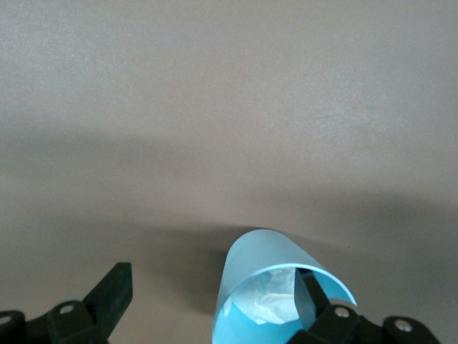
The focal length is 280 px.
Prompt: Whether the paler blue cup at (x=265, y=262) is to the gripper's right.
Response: Yes

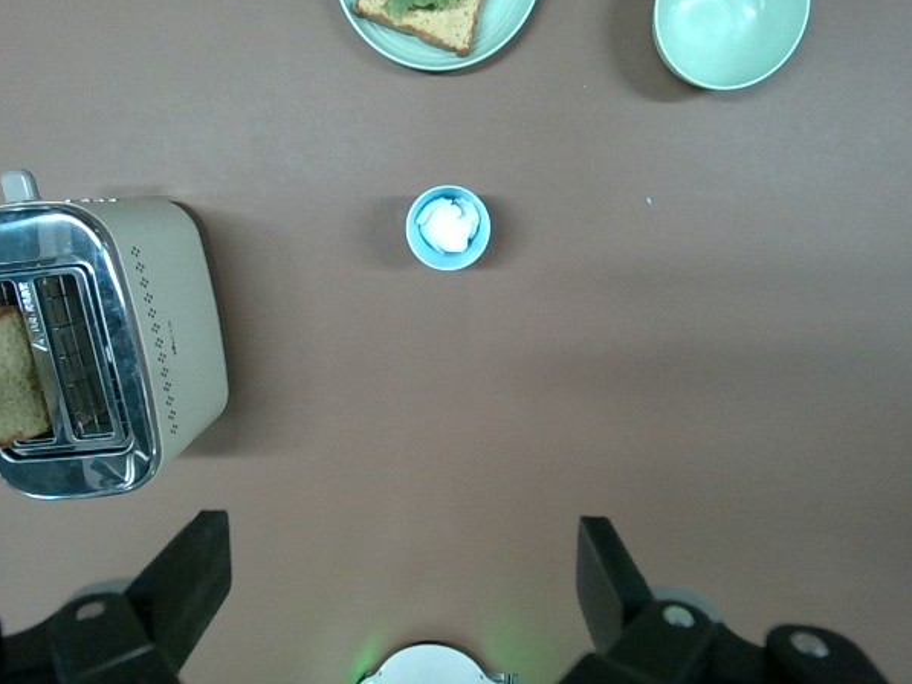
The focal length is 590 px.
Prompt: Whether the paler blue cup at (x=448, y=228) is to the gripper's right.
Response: Yes

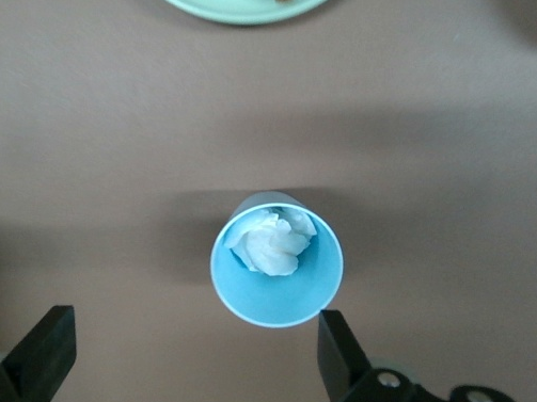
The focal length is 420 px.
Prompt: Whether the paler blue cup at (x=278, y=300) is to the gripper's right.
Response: Yes

